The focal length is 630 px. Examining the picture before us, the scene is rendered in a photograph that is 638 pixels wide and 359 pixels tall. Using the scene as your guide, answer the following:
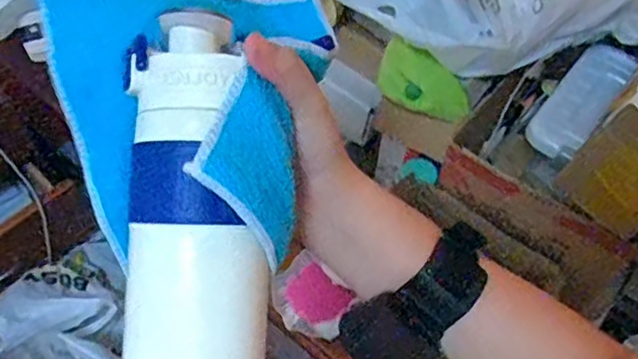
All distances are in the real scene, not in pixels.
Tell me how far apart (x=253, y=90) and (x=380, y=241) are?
116mm

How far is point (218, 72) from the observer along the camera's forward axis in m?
0.293

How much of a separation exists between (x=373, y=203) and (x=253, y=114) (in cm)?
9.2

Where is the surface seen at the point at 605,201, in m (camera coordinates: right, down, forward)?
(0.255, 0.020, 0.561)

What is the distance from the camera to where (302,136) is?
0.327 meters

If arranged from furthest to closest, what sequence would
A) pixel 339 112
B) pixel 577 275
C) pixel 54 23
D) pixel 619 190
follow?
pixel 339 112, pixel 577 275, pixel 619 190, pixel 54 23

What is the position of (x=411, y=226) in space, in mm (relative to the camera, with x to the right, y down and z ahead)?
(53, 27, 358)

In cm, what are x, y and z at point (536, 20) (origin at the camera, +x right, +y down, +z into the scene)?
(19.4, -14.2, 56.0)

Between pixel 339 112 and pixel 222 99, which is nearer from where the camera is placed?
pixel 222 99

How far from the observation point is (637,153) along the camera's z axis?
0.504 meters

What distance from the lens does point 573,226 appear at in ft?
1.973

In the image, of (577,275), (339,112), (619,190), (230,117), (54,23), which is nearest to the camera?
(230,117)

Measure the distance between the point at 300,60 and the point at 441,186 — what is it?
399mm

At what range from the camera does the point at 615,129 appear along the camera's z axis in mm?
501

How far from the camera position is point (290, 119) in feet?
1.043

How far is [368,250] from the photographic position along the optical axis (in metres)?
0.352

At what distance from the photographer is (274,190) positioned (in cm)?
29.8

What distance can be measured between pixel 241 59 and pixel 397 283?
152 mm

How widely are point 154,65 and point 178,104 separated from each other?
23 millimetres

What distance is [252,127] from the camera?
11.51 inches

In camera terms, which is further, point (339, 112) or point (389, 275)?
point (339, 112)

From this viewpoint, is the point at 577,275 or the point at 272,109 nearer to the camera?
the point at 272,109

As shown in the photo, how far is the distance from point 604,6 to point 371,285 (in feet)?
1.352
